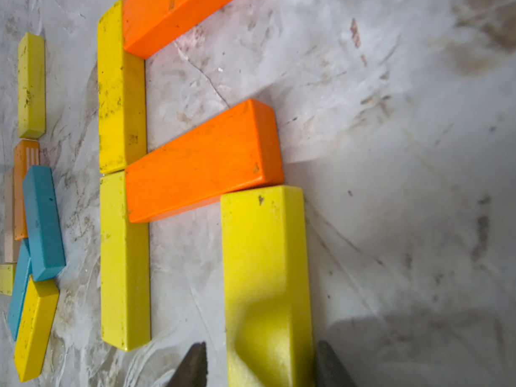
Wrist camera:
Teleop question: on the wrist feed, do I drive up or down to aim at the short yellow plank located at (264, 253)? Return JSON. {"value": "up"}
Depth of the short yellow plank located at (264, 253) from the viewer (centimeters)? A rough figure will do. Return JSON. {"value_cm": 9}
